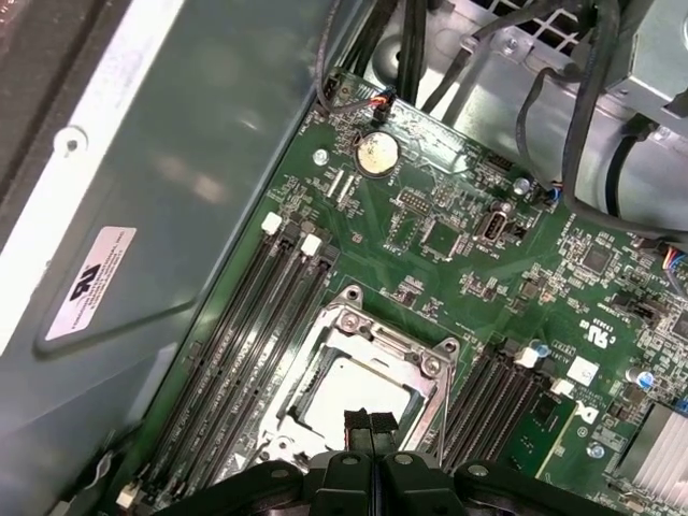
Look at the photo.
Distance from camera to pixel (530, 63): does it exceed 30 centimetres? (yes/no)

no

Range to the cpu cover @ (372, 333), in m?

~0.209 metres

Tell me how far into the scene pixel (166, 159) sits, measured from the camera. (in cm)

~10.7 centimetres

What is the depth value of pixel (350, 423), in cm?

~13.9 centimetres

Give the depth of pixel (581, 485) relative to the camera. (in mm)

~218 millimetres

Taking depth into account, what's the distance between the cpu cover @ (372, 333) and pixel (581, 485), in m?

~0.136 metres

